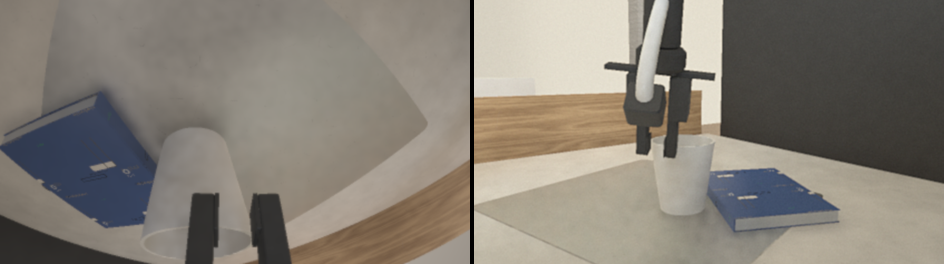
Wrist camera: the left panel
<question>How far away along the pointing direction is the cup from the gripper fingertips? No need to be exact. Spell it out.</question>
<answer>Four centimetres</answer>
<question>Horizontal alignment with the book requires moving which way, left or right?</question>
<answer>Left</answer>
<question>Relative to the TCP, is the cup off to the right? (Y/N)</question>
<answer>N</answer>
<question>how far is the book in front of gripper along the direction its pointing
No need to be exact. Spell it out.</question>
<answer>Seven centimetres</answer>
